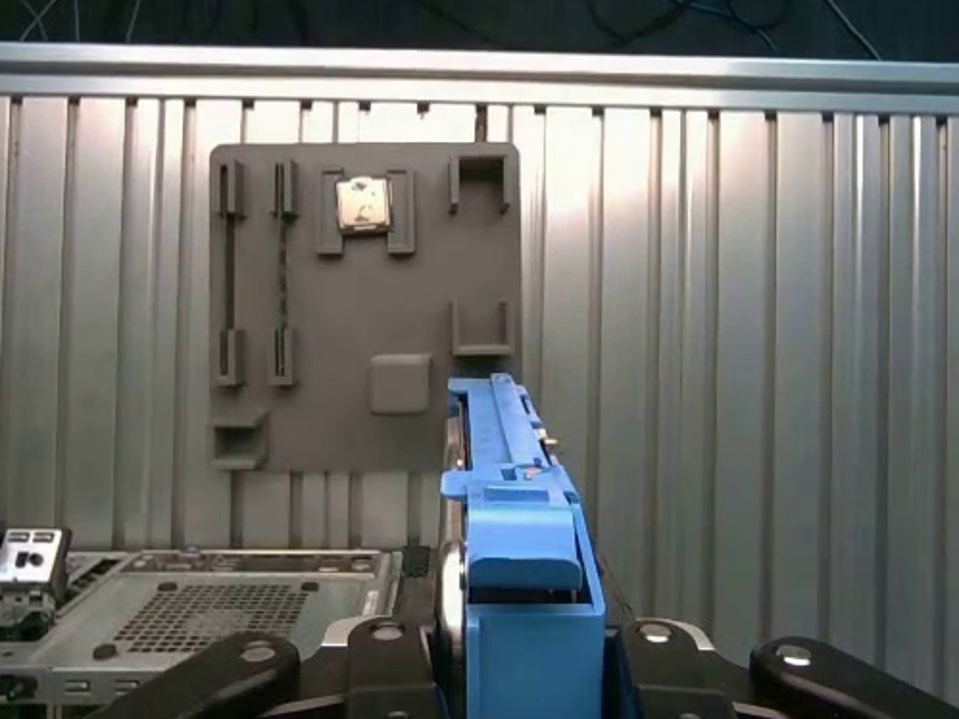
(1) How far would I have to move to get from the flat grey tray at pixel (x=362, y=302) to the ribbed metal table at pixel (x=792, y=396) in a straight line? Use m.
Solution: 0.299 m
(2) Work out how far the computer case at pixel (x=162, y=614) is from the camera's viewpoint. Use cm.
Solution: It's roughly 39.6 cm from the lens.
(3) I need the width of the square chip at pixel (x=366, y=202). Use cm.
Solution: Best guess: 3.4 cm.
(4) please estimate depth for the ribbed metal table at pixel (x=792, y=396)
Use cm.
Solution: Approximately 51.5 cm.
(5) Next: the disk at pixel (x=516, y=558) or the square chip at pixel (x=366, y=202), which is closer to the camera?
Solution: It looks like the disk is nearer.
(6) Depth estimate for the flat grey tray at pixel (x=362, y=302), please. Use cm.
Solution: Depth: 50.6 cm.
